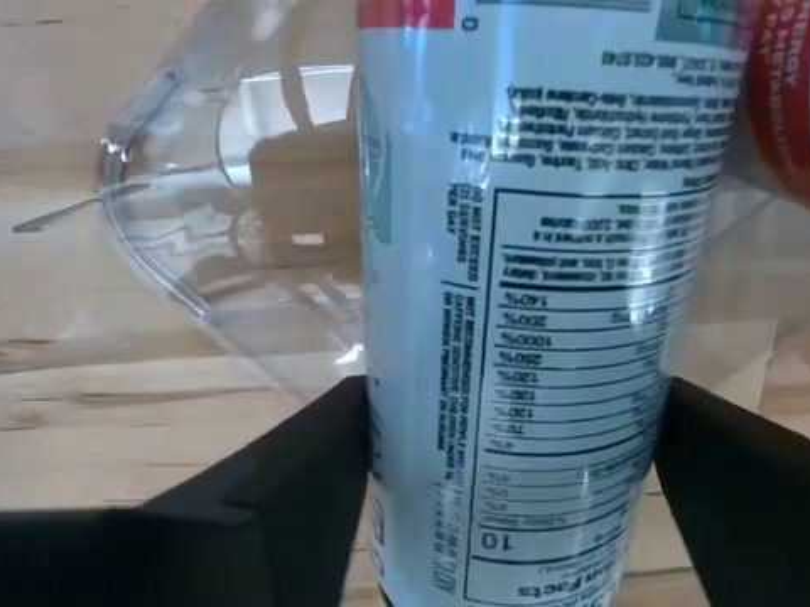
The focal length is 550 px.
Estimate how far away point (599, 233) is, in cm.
7.0
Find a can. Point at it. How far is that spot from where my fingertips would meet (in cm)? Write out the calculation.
Where the fingertips would meet: at (518, 397), depth ≈ 10.9 cm
Can: at (549, 103), depth ≈ 6.5 cm
Ahead = object depth - fingertip depth = 6.5 - 10.9 = -4.4 cm
Right of the fingertips ≈ -0.1 cm
Down from the fingertips ≈ -4.2 cm
Distance = √(ahead² + right² + down²) = √((-4.4)² + (-0.1)² + (-4.2)²) = 6.1 cm
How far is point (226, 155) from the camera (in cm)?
11.3
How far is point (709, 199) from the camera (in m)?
0.08
